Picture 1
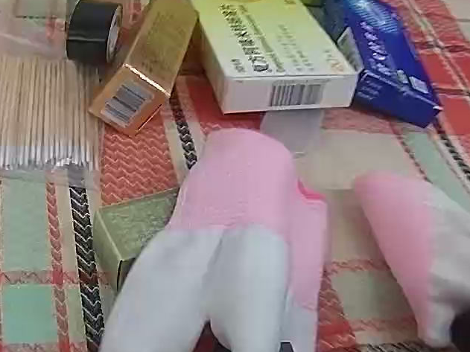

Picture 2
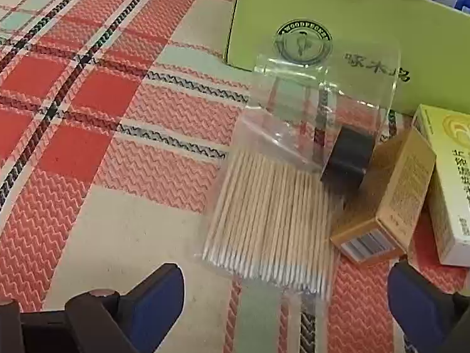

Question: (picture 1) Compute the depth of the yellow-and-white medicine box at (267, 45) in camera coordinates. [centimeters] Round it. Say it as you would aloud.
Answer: Twenty-six centimetres

